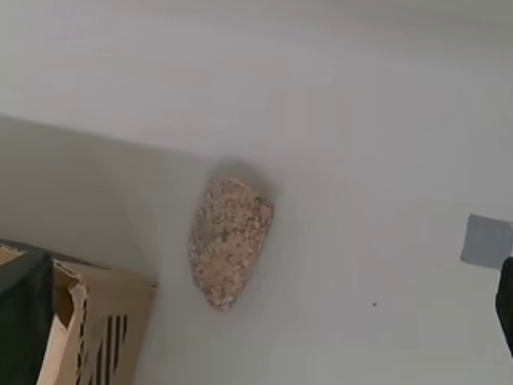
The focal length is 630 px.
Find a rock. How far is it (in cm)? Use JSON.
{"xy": [233, 220], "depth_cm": 34.0}
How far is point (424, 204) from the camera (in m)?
0.341
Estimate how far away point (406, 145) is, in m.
0.349
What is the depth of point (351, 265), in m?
0.342
